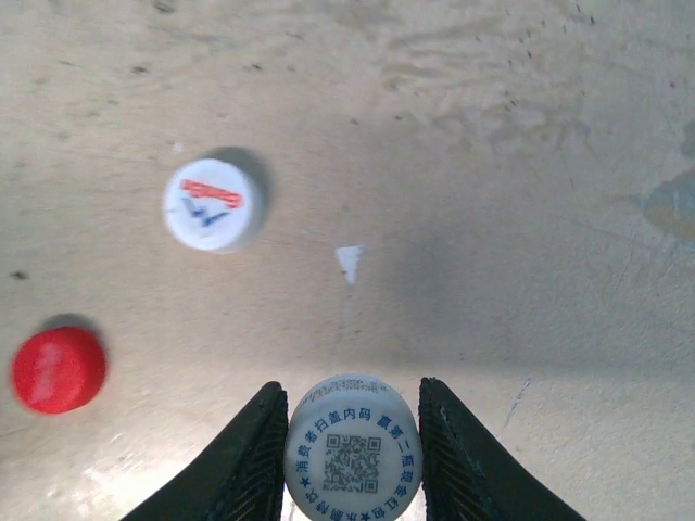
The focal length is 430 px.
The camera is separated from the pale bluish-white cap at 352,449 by 86 mm.
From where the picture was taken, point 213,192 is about 143 mm away.
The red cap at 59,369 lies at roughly 146 mm from the camera.
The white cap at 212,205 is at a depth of 143 mm.
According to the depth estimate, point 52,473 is 155 mm from the camera.
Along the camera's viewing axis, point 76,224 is 159 mm out.
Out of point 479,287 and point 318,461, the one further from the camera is point 479,287.
